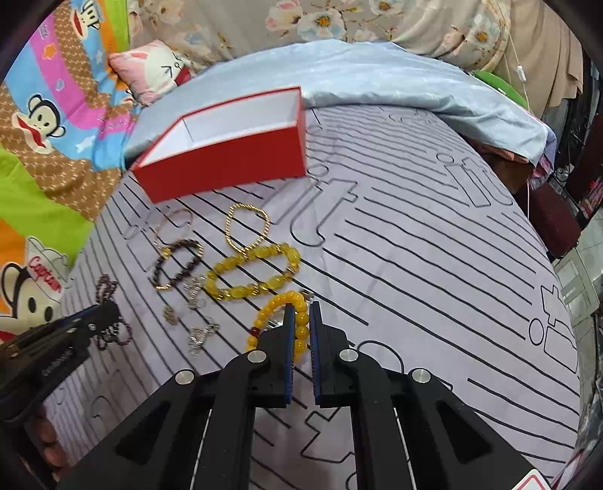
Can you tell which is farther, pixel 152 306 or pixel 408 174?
pixel 408 174

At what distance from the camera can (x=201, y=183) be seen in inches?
10.45

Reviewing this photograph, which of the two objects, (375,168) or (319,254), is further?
(375,168)

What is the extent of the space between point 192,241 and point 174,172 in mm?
100

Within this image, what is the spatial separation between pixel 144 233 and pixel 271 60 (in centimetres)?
88.4

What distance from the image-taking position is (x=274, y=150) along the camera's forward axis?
0.770 ft

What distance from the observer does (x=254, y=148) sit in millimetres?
231

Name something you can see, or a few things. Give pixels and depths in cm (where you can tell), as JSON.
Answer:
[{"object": "orange bead bracelet", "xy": [280, 305]}, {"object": "light blue blanket", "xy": [377, 79], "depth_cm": 40.8}]

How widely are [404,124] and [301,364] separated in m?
0.374

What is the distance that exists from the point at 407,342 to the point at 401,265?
0.209 ft

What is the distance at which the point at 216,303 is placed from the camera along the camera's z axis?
0.617ft

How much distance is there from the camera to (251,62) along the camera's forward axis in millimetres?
739

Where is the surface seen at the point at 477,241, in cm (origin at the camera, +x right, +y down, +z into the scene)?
(16.9, -1.2, 18.0)

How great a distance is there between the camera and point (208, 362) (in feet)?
0.520

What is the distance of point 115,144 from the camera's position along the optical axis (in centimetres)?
39.4

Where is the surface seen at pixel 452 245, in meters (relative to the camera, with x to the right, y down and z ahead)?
(0.137, -0.007, 0.183)

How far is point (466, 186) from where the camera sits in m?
0.220

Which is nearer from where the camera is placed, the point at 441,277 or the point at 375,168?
the point at 441,277
